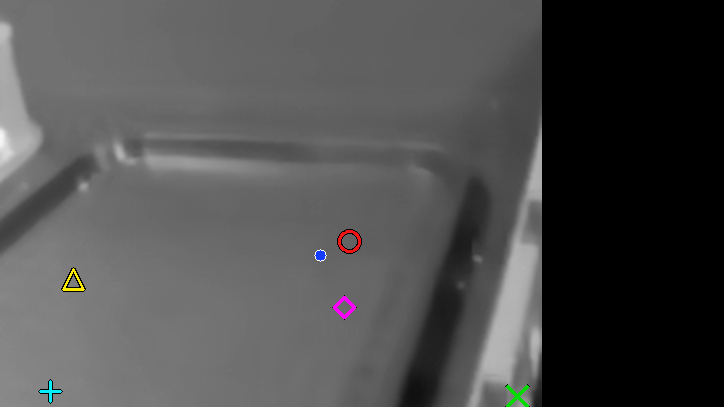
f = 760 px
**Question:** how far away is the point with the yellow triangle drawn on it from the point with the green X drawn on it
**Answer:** 31.7 cm

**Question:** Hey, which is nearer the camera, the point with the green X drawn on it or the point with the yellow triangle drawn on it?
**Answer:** The point with the green X drawn on it

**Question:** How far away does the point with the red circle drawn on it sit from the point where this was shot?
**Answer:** 44.9 cm

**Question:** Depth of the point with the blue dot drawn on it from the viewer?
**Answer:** 44.3 cm

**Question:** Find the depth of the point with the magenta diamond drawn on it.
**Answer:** 39.9 cm

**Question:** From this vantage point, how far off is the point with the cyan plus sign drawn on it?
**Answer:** 38.7 cm

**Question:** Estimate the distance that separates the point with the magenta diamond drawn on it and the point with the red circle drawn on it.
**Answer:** 6.0 cm

